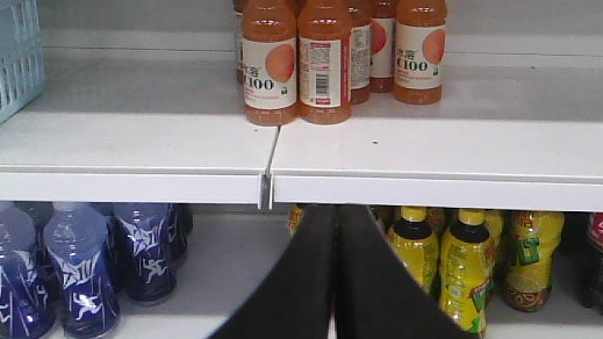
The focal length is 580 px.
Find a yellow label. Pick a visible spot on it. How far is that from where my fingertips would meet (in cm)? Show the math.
Where the fingertips would meet: at (337, 246), depth ~ 12.0 cm
Yellow label: at (466, 264), depth ~ 69.3 cm
Forward = object depth - fingertip depth = 69.3 - 12.0 = 57.3 cm
Right of the fingertips ~ 15.5 cm
Down from the fingertips ~ 16.3 cm
Straight-line distance = sqrt(forward**2 + right**2 + down**2) = sqrt(57.3**2 + 15.5**2 + 16.3**2) = 61.6 cm
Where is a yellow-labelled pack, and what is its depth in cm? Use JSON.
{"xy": [414, 243], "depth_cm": 69.5}
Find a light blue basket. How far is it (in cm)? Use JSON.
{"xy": [6, 78], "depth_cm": 66.6}
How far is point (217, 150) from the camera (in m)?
0.627
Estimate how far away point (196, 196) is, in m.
0.588
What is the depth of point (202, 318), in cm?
80.0
